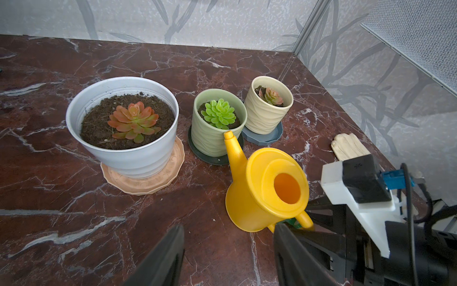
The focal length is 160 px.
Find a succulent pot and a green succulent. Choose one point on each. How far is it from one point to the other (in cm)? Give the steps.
Succulent pot: pixel (265, 115), depth ≈ 35.3 cm
Green succulent: pixel (219, 115), depth ≈ 29.5 cm
Offset across the image ≈ 9.9 cm
Depth offset = 35.3 - 29.5 = 5.8 cm
Straight-line distance = √(offset across the image² + depth offset²) = √(9.9² + 5.8²) = 11.5 cm
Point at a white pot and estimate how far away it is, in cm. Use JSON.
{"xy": [138, 162], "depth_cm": 21.2}
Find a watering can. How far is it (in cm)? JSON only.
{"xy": [267, 197], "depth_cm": 19.3}
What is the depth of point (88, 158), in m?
0.28
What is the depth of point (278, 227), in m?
0.09
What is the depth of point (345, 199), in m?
0.15
